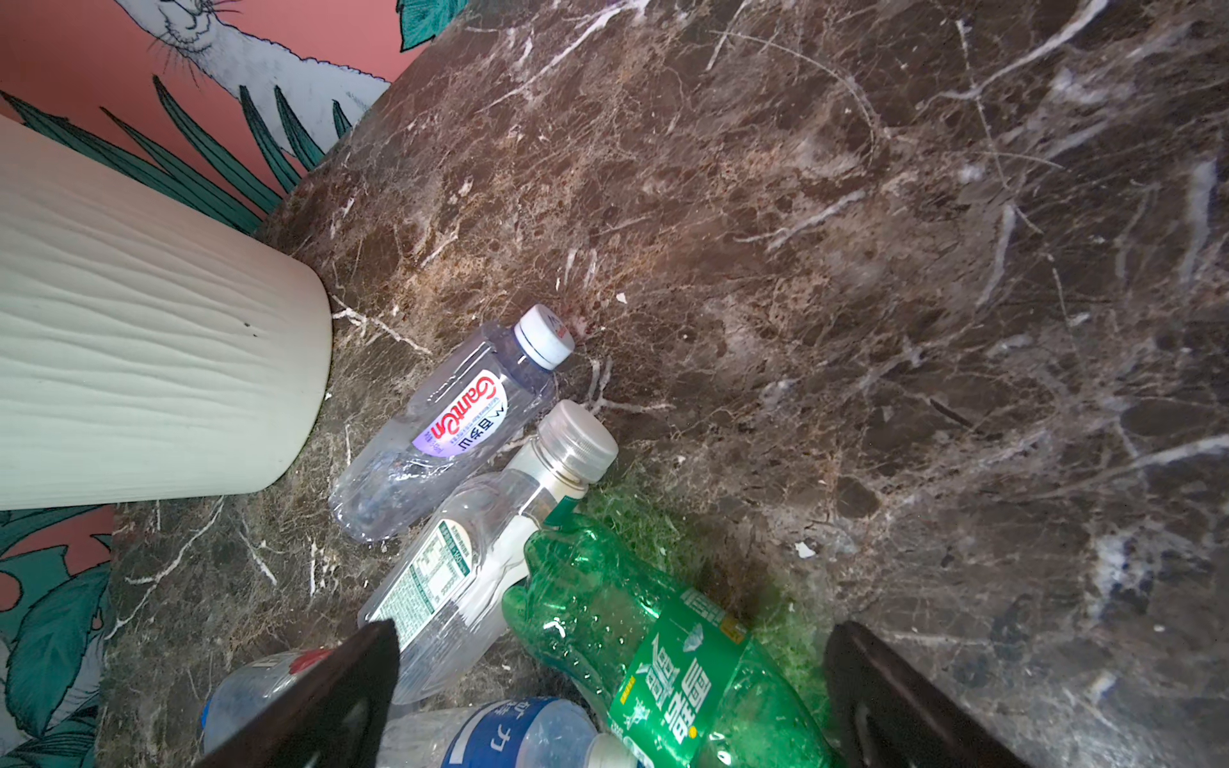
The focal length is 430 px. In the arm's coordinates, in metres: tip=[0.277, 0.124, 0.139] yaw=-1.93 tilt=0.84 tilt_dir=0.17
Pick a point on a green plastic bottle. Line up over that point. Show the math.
Green plastic bottle: at (680, 681)
Spot straight below the gripper: (739, 569)
Error right in the picture ~ -0.009 m
Error up in the picture ~ -0.029 m
Picture right, in the arm's axes = (cos(yaw), sin(yaw)) = (cos(-1.93), sin(-1.93)) = (-0.352, -0.936)
Picture up, in the arm's axes = (-sin(yaw), cos(yaw)) = (0.936, -0.352)
Move = error right * picture right + error up * picture up = -0.009 * (-0.352, -0.936) + (-0.029) * (0.936, -0.352) = (-0.024, 0.019) m
New position = tip + move = (0.277, 0.124) + (-0.024, 0.019) = (0.253, 0.143) m
Length of the move = sqrt((-0.024)**2 + 0.019**2) = 0.031 m
Lined up before moving (within 0.02 m)? 0.031 >= 0.02, so no
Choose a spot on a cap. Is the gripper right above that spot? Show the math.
Cap: at (544, 337)
Spot straight below the gripper: (739, 569)
Error right in the picture ~ -0.084 m
Error up in the picture ~ 0.110 m
Picture right, in the arm's axes = (cos(yaw), sin(yaw)) = (cos(-1.93), sin(-1.93)) = (-0.352, -0.936)
Picture up, in the arm's axes = (-sin(yaw), cos(yaw)) = (0.936, -0.352)
Move = error right * picture right + error up * picture up = -0.084 * (-0.352, -0.936) + 0.110 * (0.936, -0.352) = (0.133, 0.040) m
New position = tip + move = (0.277, 0.124) + (0.133, 0.040) = (0.410, 0.164) m
Length of the move = sqrt(0.133**2 + 0.040**2) = 0.139 m
Lined up (within 0.02 m)? 0.139 >= 0.02, so no
